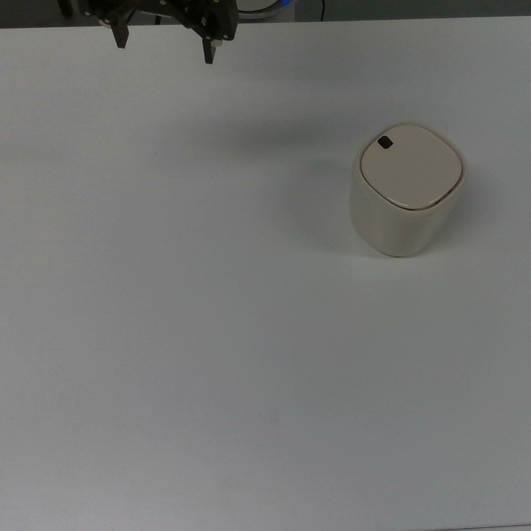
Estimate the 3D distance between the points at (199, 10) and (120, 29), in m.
0.094
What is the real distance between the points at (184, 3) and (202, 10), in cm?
2.9
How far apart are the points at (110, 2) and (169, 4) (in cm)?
8.3
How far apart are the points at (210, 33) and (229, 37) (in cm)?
2.0
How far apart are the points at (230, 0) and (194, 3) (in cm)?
3.8
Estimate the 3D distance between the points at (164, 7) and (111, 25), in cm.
8.1
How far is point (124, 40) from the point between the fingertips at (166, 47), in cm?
4.4
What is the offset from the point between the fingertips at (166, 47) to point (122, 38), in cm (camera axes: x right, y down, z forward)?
-4.3, -0.6, -1.0
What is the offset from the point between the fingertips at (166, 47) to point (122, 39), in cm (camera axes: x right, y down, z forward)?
-4.4, -0.5, -1.0
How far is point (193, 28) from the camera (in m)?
0.634
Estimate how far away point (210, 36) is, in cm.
64.2
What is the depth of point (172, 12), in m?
0.612
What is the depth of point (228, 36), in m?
0.638
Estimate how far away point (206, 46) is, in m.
0.658
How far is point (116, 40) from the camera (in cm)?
67.4
